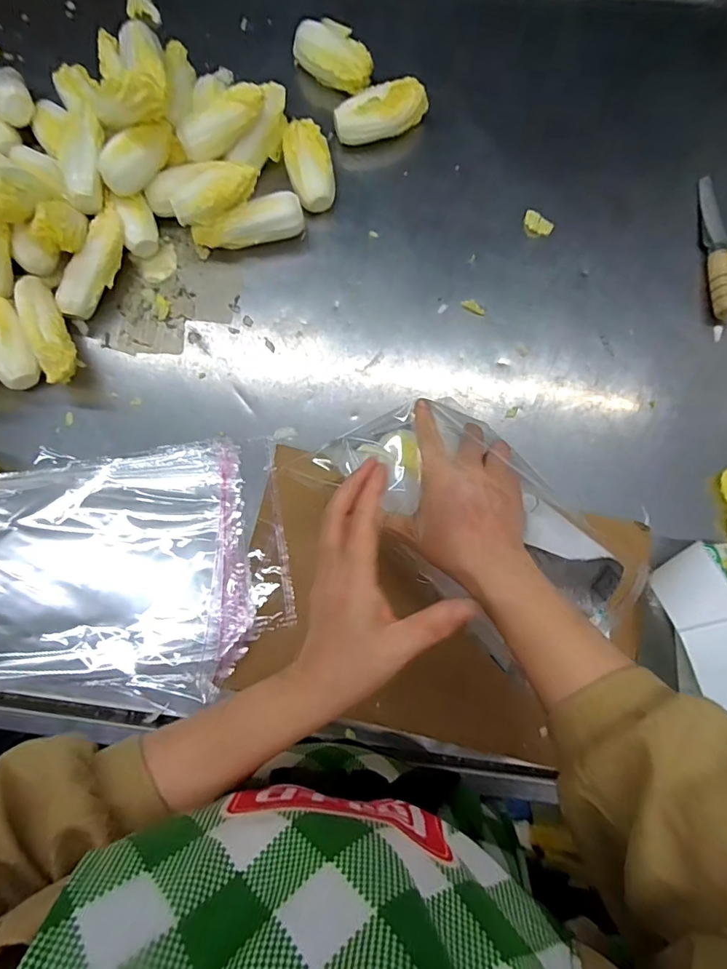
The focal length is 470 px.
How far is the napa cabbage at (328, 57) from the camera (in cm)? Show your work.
Opposite edges: (297, 25), (369, 85)
Real size ≈ 12.4 cm
Size in pixels = √((369 - 297)² + (85 - 25)²) = 94 px
Distance = focal length · real size / size in pixels = 470 · 12.4 / 94 = 62.0 cm
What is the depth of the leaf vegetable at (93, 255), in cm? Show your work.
Opposite edges: (121, 219), (66, 317)
Real size ≈ 13.5 cm
Size in pixels = √((121 - 66)² + (317 - 219)²) = 112 px
Distance = focal length · real size / size in pixels = 470 · 13.5 / 112 = 56.7 cm
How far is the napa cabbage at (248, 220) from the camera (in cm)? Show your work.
Opposite edges: (192, 238), (303, 210)
Real size ≈ 14.0 cm
Size in pixels = √((303 - 192)² + (238 - 210)²) = 114 px
Distance = focal length · real size / size in pixels = 470 · 14.0 / 114 = 57.7 cm
